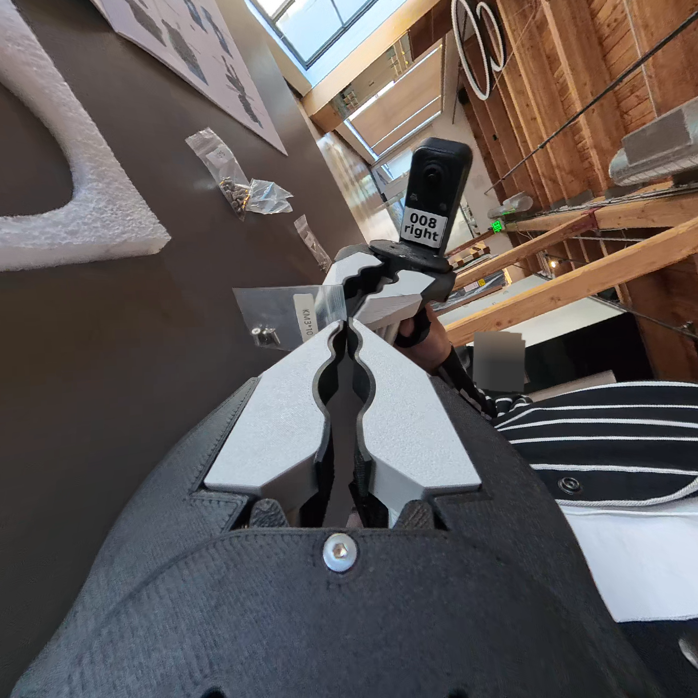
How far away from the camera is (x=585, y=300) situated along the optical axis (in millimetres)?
4960

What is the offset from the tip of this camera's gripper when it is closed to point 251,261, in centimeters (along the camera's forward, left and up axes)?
(7.0, 7.3, 5.2)

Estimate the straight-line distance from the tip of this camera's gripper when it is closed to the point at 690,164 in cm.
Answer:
312.3

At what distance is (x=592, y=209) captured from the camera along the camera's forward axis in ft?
12.341

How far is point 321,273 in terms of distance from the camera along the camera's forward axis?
32.8 cm

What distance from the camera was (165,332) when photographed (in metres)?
0.140

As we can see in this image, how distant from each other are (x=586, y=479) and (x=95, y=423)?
0.293 meters

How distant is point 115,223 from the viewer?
0.409ft

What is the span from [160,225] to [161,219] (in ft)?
0.090

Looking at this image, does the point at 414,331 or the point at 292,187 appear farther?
the point at 292,187

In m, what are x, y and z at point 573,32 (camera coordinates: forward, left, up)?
(3.266, -2.500, 3.526)

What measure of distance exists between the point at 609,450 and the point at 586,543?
8.5 cm

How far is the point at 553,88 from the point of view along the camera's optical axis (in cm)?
433.9

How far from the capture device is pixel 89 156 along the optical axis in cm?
12.8

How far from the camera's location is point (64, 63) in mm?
149

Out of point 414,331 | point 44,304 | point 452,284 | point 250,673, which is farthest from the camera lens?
point 414,331

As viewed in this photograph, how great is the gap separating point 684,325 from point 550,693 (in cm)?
536.3

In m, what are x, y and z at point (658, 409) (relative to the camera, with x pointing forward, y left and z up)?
(0.252, -0.267, -0.052)

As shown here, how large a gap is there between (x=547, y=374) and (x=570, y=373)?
0.993ft

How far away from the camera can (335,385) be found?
110 mm

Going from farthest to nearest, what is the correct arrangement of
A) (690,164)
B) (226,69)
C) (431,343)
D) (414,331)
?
(690,164) > (226,69) > (431,343) > (414,331)

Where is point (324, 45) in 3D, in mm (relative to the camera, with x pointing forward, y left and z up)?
(4869, 402, 5044)

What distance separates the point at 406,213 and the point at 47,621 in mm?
296

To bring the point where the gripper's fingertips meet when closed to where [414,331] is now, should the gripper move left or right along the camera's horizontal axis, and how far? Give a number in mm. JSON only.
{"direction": "right", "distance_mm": 60}

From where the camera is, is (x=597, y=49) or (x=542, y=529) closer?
(x=542, y=529)

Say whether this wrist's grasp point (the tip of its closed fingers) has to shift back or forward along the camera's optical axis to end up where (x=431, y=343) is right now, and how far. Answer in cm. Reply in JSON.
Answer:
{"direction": "forward", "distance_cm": 14.7}

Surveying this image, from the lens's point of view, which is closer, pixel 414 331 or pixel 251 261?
pixel 251 261
